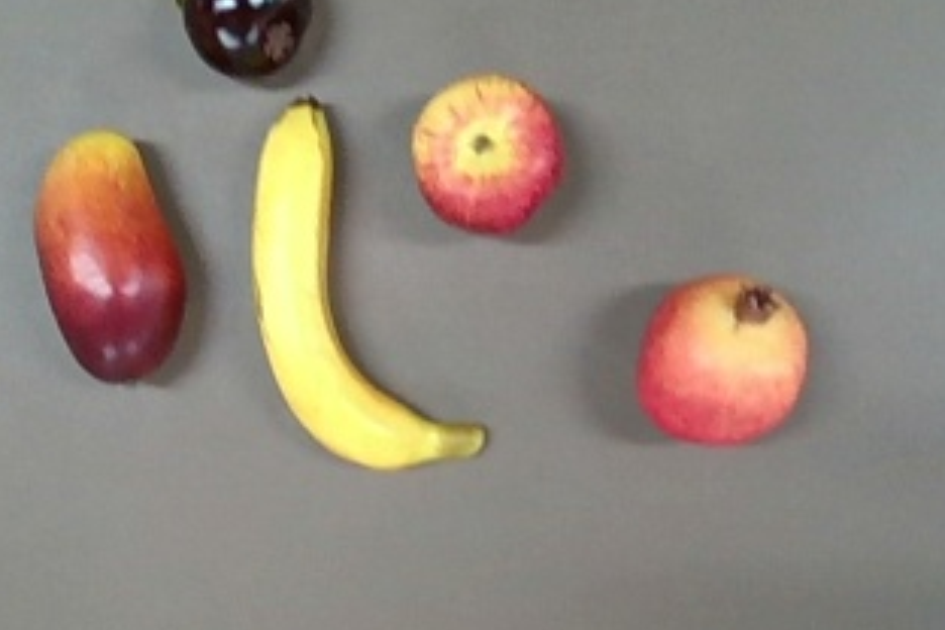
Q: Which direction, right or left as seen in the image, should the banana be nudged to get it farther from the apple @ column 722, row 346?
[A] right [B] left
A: B
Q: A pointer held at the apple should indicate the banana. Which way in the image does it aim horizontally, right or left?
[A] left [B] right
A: A
